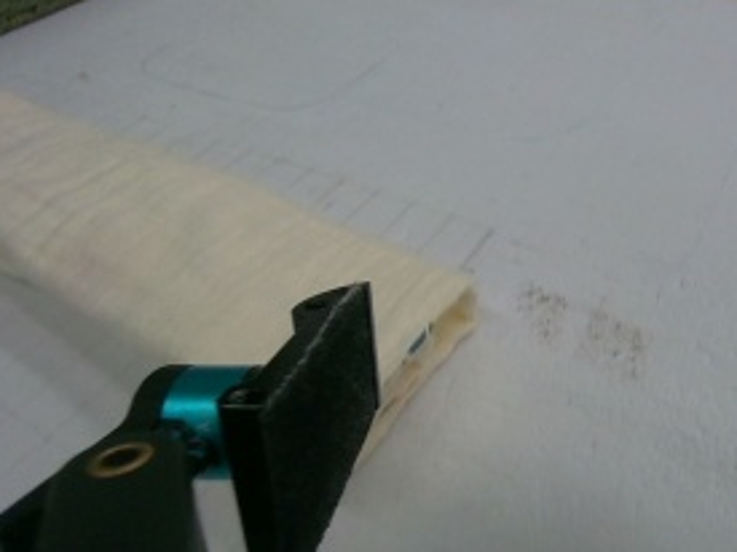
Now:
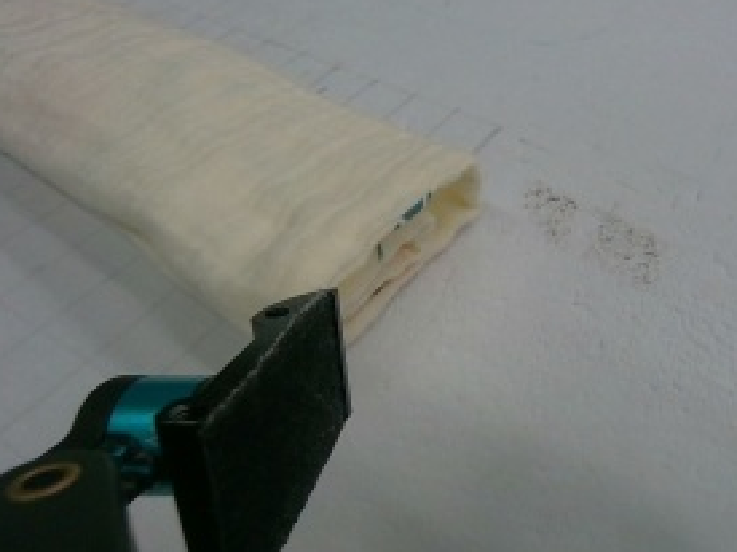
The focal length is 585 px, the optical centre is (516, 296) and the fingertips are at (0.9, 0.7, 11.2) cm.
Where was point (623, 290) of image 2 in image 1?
[612, 387]
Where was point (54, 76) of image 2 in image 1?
[106, 231]
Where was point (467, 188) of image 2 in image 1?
[465, 305]
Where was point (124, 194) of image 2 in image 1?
[163, 340]
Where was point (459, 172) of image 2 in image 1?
[457, 297]
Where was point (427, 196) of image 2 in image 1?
[429, 327]
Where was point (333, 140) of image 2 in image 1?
[343, 274]
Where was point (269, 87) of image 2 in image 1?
[284, 221]
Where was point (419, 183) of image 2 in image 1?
[421, 316]
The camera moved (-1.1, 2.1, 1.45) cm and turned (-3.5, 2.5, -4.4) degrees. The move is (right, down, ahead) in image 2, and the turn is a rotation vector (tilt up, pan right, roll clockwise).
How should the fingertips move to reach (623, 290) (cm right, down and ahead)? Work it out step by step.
Match in image 1: (612, 387)
Lens distortion: small
Without the rotation = (612, 387) rotated by (3.5, -2.5, 4.4) degrees = (580, 356)
Shift in y = 356 - 290 = 66 px
Pixels from centre = 356 - 296 = 60 px
Depth = (focal length · move down - pixels from centre · move ahead) / shift = (585 · 2.1 - 60 · 1.45) / 66 = (1228.5 - 87) / 66 = 1141.5 / 66 = 17.3 cm
Right of the camera = (x - centre x) · depth / focal length = (623 - 516) · 17.3 / 585 = 3.2 cm
Down from the camera = (y - centre y) · depth / focal length = (290 - 296) · 17.3 / 585 = -0.2 cm
From the fingertips = (right, down, depth) - fingertips = (3.2, -0.2, 17.3) - (0.9, 0.7, 11.2) = (2.3, -0.9, 6.1) cm
If I closed now, would that point be between the fingertips? no
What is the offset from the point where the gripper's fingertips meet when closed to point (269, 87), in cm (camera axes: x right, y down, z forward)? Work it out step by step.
Match in image 1: (284, 221)
Lens distortion: small
Without the rotation = (284, 221) rotated by (3.5, -2.5, 4.4) degrees = (259, 163)
Shift in y = 163 - 87 = 76 px
Pixels from centre = 163 - 296 = -133 px
Depth = (focal length · move down - pixels from centre · move ahead) / shift = (585 · 2.1 - (-133) · 1.45) / 76 = (1228.5 - (-192.85)) / 76 = 1421.35 / 76 = 18.7 cm
Right of the camera ≈ -8.0 cm
Down from the camera ≈ -6.8 cm
From the fingertips = (right, down, depth) - fingertips = (-8.0, -6.8, 18.7) - (0.9, 0.7, 11.2) = (-8.9, -7.5, 7.5) cm
If I closed now, would that point be between the fingertips? no
